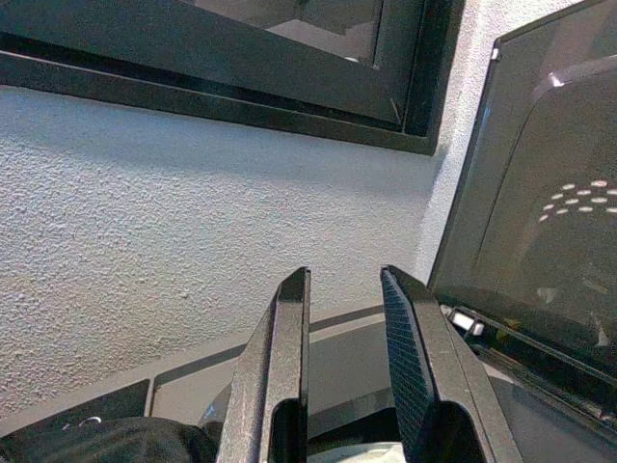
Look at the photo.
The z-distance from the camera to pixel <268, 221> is 455 millimeters.
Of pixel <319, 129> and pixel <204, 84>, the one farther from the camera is pixel <319, 129>.
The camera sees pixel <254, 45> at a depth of 400 millimeters.
